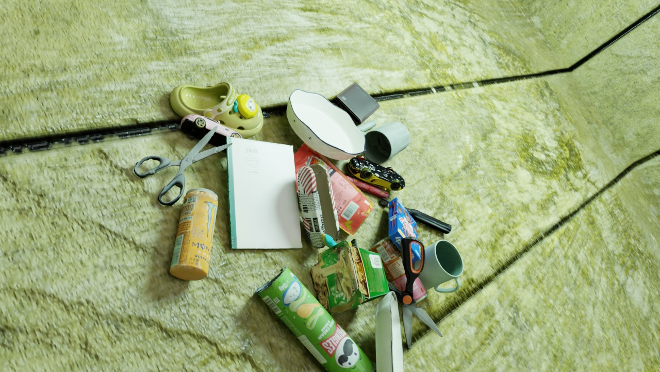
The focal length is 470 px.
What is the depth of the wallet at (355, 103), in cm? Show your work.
Edges: (342, 90), (370, 116)
Actual size ≈ 9.8 cm
Apparent size = sqrt((370 - 342)^2 + (116 - 90)^2) = 38 px
Depth = focal length * actual size / apparent size = 470 * 9.8 / 38 = 121.2 cm
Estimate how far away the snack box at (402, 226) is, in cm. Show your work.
Edges: (395, 197), (414, 262)
Actual size ≈ 14.9 cm
Apparent size = sqrt((414 - 395)^2 + (262 - 197)^2) = 68 px
Depth = focal length * actual size / apparent size = 470 * 14.9 / 68 = 103.0 cm
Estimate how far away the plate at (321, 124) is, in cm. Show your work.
Edges: (288, 100), (363, 151)
Actual size ≈ 20.5 cm
Apparent size = sqrt((363 - 288)^2 + (151 - 100)^2) = 91 px
Depth = focal length * actual size / apparent size = 470 * 20.5 / 91 = 105.9 cm
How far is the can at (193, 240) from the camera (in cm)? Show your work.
Edges: (204, 188), (187, 280)
Actual size ≈ 15.3 cm
Apparent size = sqrt((204 - 187)^2 + (280 - 188)^2) = 94 px
Depth = focal length * actual size / apparent size = 470 * 15.3 / 94 = 76.5 cm
